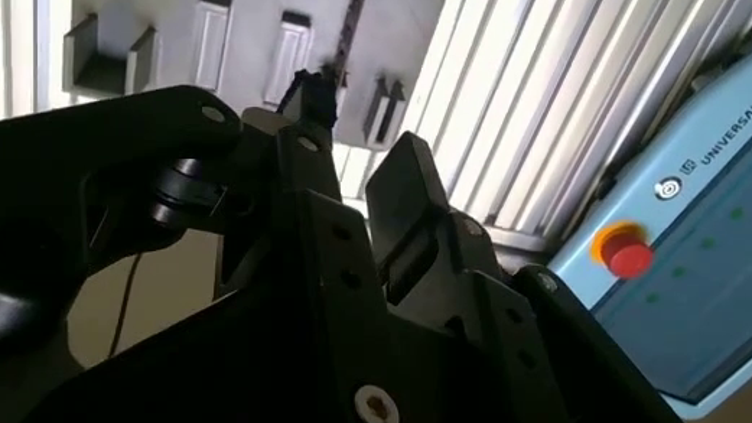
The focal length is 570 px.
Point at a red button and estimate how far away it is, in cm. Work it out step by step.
Location: (624, 251)
Endpoints: (610, 236), (642, 273)
Apparent size = √((642 − 610)² + (273 − 236)²) = 49 px
Physical size ≈ 3.1 cm
Depth = focal length × physical size / apparent size = 570 × 3.1 / 49 = 36.1 cm
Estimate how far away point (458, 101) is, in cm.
37.1
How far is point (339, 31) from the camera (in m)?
0.336
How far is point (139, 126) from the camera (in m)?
0.094
